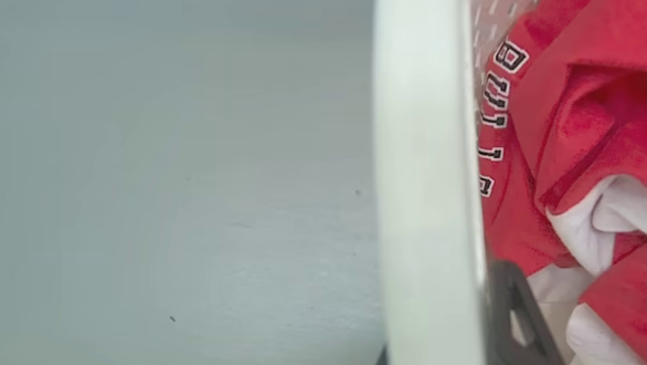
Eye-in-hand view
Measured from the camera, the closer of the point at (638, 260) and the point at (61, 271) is the point at (638, 260).
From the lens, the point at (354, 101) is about 252 mm away.
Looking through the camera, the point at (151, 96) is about 265 mm away.
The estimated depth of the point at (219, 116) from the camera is 260 mm.
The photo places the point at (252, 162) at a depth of 256 mm.
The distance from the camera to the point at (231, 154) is 257 mm.
